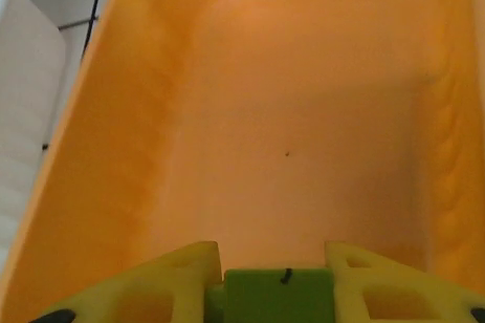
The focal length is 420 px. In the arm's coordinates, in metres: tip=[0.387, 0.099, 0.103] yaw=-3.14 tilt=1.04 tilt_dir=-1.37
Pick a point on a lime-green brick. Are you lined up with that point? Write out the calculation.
Lime-green brick: pixel (279, 320)
Where the gripper would land if it went straight down: (339, 306)
Offset right in the picture ≈ 0.011 m (measured parallel to the ground, though from here the point appears left of the landing spot)
Offset up in the picture ≈ -0.014 m
Picture right, in the arm's axes = (cos(yaw), sin(yaw)) = (cos(-3.14), sin(-3.14)) = (-1.000, -0.002)
Picture up, in the arm's axes = (-sin(yaw), cos(yaw)) = (0.002, -1.000)
Move = offset right × picture right + offset up × picture up = 0.011 × (-1.000, -0.002) + (-0.014) × (0.002, -1.000) = (-0.011, 0.014) m
Goal = tip + move = (0.387, 0.099) + (-0.011, 0.014) = (0.376, 0.113) m
Distance to move = √((-0.011)² + 0.014²) = 0.018 m
Lined up (within 0.02 m)? 0.018 < 0.02, so yes
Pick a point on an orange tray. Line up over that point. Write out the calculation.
Orange tray: pixel (291, 120)
Where the gripper would land if it went straight down: (339, 306)
Offset right in the picture ≈ -0.014 m
Offset up in the picture ≈ 0.086 m
Picture right, in the arm's axes = (cos(yaw), sin(yaw)) = (cos(-3.14), sin(-3.14)) = (-1.000, -0.002)
Picture up, in the arm's axes = (-sin(yaw), cos(yaw)) = (0.002, -1.000)
Move = offset right × picture right + offset up × picture up = -0.014 × (-1.000, -0.002) + 0.086 × (0.002, -1.000) = (0.014, -0.086) m
Goal = tip + move = (0.387, 0.099) + (0.014, -0.086) = (0.401, 0.013) m
Distance to move = √(0.014² + (-0.086)²) = 0.087 m
Lined up already (within 0.02 m)? 0.087 ≥ 0.02, so no
